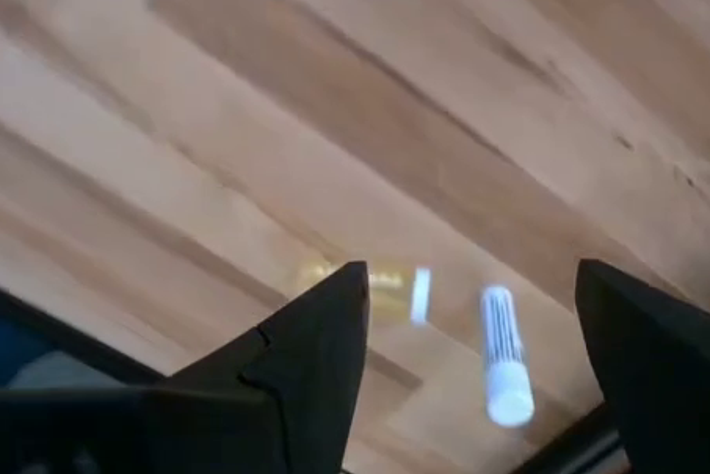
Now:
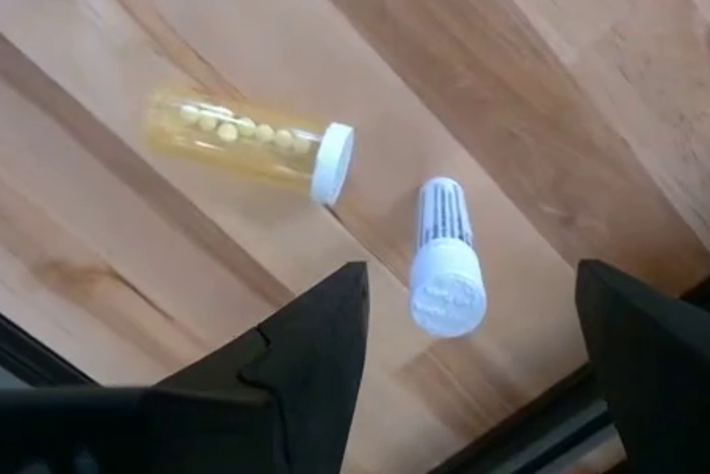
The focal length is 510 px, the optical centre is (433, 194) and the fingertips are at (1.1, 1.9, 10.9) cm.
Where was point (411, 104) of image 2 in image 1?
[464, 243]
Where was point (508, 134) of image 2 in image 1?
[535, 251]
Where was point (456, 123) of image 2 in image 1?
[498, 250]
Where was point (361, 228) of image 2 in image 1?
[443, 323]
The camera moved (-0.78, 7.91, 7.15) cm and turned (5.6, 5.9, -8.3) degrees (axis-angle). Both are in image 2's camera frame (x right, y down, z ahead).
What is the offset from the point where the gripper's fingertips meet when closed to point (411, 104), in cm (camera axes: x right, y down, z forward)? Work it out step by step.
Same point in image 1: (464, 243)
Lens distortion: small
Corrected for the turn = (464, 243) rotated by (-5.6, -5.9, 8.3) degrees = (400, 294)
Disparity in y = 294 − 104 = 190 px
Pixels from centre = 294 − 194 = 100 px
Depth = (focal length × move down − pixels from centre × move ahead) / disparity = (510 × 7.91 − 100 × 7.15) / 190 = (4034.1 − 715) / 190 = 3319.1 / 190 = 17.5 cm
Right of the camera = (x − centre x) × depth / focal length = (411 − 433) × 17.5 / 510 = -0.8 cm
Down from the camera = (y − centre y) × depth / focal length = (104 − 194) × 17.5 / 510 = -3.1 cm
Offset = (right, down, depth) − fingertips = (-0.8, -3.1, 17.5) − (1.1, 1.9, 10.9) = (-1.9, -5.0, 6.6) cm
Between the fingers? no
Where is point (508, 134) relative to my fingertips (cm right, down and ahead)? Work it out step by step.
Same point in image 1: (535, 251)
Lens distortion: small
Corrected for the turn = (535, 251) rotated by (-5.6, -5.9, 8.3) degrees = (470, 311)
Disparity in y = 311 − 134 = 177 px
Pixels from centre = 311 − 194 = 117 px
Depth = (focal length × move down − pixels from centre × move ahead) / disparity = (510 × 7.91 − 117 × 7.15) / 177 = (4034.1 − 836.55) / 177 = 3197.55 / 177 = 18.1 cm
Right of the camera = (x − centre x) × depth / focal length = (508 − 433) × 18.1 / 510 = 2.7 cm
Down from the camera = (y − centre y) × depth / focal length = (134 − 194) × 18.1 / 510 = -2.1 cm
Offset = (right, down, depth) − fingertips = (2.7, -2.1, 18.1) − (1.1, 1.9, 10.9) = (1.6, -4.0, 7.2) cm
Between the fingers? no
